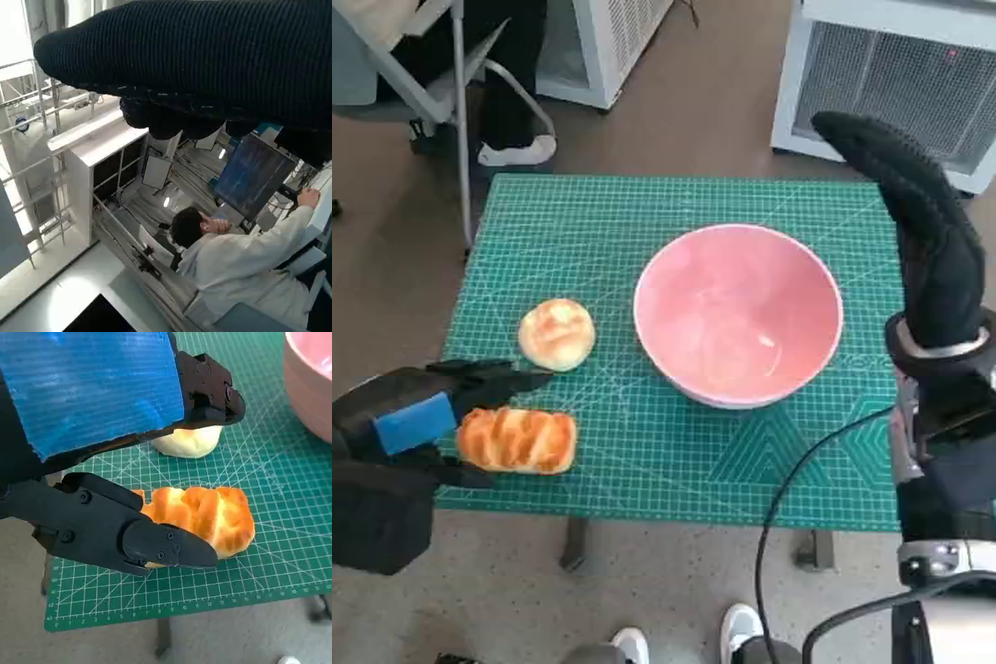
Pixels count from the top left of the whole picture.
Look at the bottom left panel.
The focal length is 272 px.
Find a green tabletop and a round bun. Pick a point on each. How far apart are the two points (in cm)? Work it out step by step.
Green tabletop: at (330, 511), depth ≈ 25.4 cm
Round bun: at (188, 441), depth ≈ 25.9 cm
Offset in the image plane ≈ 15.0 cm
Depth offset = 25.9 − 25.4 = 0.5 cm
Total distance = √(offset in the image plane² + depth offset²) = √(15.0² + 0.5²) = 15.0 cm
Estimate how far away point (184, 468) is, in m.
0.278
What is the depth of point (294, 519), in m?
0.249
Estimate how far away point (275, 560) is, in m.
0.229
